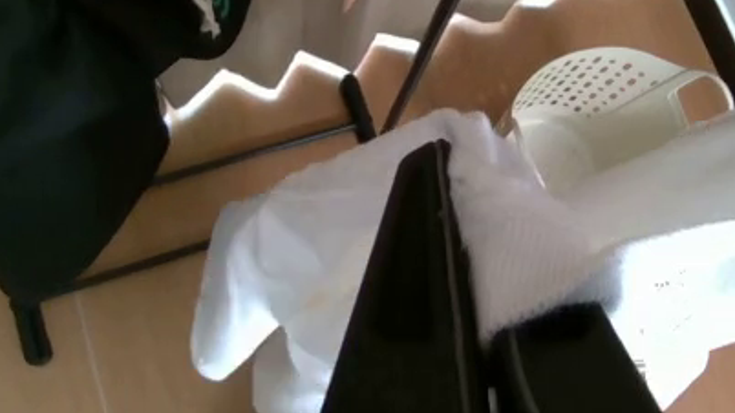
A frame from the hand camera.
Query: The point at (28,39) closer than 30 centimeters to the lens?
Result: no
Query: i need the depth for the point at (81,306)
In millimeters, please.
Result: 1243 millimeters
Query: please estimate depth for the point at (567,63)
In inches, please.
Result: 46.3 inches
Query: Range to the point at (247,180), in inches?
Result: 52.8 inches
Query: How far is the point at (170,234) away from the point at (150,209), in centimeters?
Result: 6.9 centimeters
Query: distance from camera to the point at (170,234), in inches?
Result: 50.9 inches
